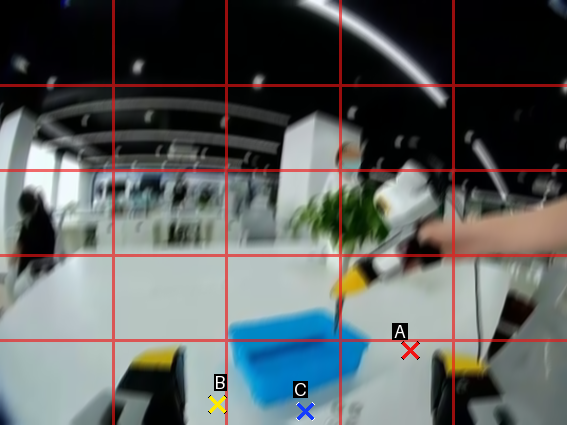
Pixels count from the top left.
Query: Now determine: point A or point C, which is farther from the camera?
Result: In terms of distance to the camera, between point A and point C the larger belongs to point A.
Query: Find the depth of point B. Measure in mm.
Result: The camera sees point B at a depth of 179 millimetres.
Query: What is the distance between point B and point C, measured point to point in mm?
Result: The distance separating point B and point C is roughly 105 millimetres.
